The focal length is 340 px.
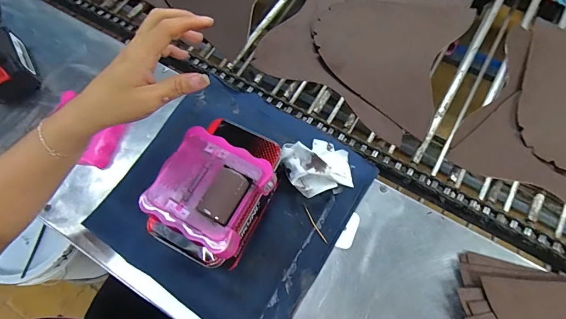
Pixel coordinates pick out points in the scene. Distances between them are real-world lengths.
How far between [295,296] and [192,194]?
0.636ft

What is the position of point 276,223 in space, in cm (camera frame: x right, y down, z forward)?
(-0.9, 8.7, 45.7)

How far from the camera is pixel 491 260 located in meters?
0.431

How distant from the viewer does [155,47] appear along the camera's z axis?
301mm

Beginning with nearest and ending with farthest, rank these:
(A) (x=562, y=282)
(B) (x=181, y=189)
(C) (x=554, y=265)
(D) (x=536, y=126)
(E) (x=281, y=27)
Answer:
(B) (x=181, y=189) < (A) (x=562, y=282) < (C) (x=554, y=265) < (D) (x=536, y=126) < (E) (x=281, y=27)

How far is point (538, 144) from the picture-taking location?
50.2cm

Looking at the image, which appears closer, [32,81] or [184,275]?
[184,275]

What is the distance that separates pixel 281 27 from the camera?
1.963ft

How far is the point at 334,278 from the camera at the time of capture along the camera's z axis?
0.436m

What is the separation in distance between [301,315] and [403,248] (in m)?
0.158

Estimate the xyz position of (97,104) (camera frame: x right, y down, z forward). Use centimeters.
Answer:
(-17.0, -5.1, 30.9)

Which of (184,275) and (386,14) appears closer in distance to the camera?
(184,275)

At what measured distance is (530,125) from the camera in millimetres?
511

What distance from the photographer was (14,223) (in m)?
0.357

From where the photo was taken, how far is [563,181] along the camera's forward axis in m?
0.483

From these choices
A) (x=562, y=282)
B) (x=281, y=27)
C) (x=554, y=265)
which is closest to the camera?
(x=562, y=282)

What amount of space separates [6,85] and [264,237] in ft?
1.543

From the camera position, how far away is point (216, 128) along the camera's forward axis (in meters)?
0.418

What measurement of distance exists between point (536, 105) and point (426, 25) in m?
0.220

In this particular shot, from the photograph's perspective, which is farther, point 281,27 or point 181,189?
point 281,27

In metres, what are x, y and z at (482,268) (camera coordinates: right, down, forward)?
(0.250, 0.137, 0.424)

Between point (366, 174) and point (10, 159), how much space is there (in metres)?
0.421

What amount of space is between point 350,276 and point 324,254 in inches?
1.67
